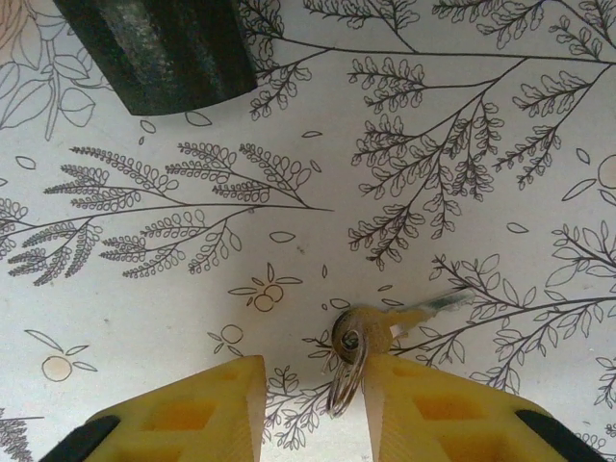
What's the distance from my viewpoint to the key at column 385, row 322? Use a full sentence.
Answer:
Along the camera's viewing axis, the key at column 385, row 322 is 10.1 centimetres out.
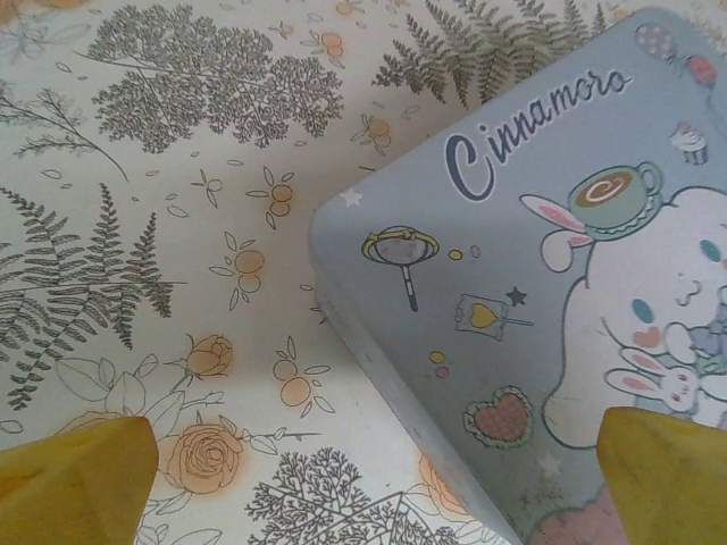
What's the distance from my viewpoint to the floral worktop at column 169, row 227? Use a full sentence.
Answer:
Along the camera's viewing axis, the floral worktop at column 169, row 227 is 20.1 centimetres out.
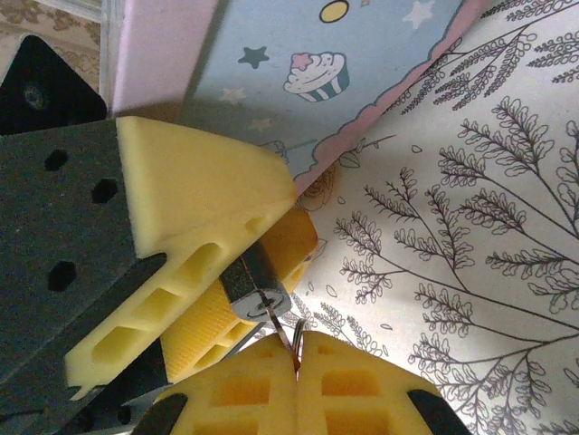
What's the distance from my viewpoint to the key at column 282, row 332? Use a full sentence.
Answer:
Along the camera's viewing axis, the key at column 282, row 332 is 8.9 centimetres out.
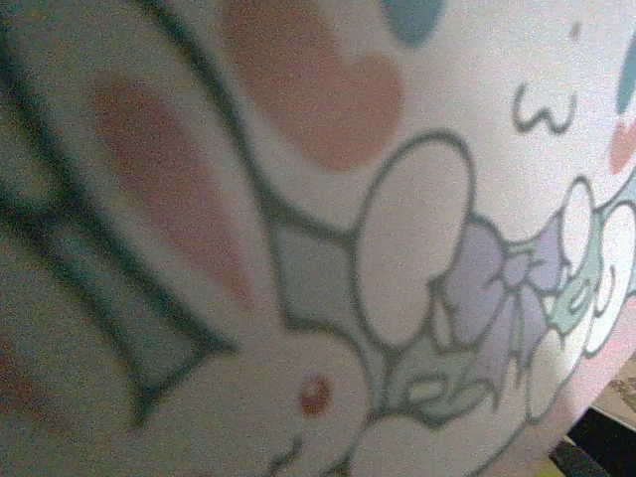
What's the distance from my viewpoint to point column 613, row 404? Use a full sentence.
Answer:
Along the camera's viewing axis, point column 613, row 404 is 48.6 centimetres out.
